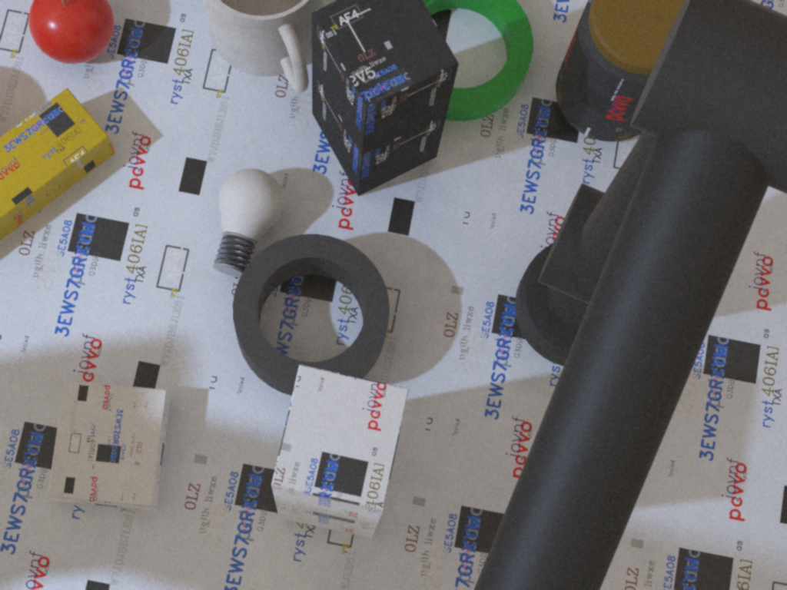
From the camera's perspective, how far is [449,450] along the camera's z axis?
1089 mm

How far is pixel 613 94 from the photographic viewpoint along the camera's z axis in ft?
3.479

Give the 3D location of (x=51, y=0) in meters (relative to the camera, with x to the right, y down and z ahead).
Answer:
(-0.249, -0.215, 1.097)

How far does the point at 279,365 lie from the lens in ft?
3.442

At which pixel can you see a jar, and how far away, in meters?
(612, 64), 1.029 meters

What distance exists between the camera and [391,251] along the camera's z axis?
1.123m

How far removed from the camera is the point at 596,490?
668 mm

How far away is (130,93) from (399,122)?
9.58 inches

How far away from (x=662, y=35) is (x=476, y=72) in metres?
0.185

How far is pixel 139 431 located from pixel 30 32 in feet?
1.020

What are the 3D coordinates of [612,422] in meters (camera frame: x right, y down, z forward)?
(0.097, 0.056, 0.664)

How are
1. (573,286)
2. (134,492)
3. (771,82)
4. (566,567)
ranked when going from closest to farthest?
(771,82) → (566,567) → (573,286) → (134,492)

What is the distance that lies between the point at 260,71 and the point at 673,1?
1.036 feet

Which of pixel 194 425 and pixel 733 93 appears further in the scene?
pixel 194 425

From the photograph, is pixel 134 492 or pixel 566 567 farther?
pixel 134 492

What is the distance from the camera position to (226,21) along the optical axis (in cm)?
107.2

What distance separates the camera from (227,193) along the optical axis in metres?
1.085

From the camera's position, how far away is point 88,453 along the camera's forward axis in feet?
3.435
